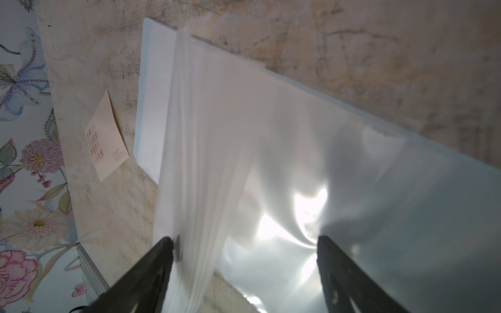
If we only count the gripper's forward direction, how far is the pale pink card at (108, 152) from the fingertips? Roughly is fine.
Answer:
0.17 m
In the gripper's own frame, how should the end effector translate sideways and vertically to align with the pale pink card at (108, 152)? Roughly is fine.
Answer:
Left 0.21 m and down 0.03 m
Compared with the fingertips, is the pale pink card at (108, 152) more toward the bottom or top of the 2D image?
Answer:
Top
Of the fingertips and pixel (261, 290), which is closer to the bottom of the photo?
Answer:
Pixel (261, 290)
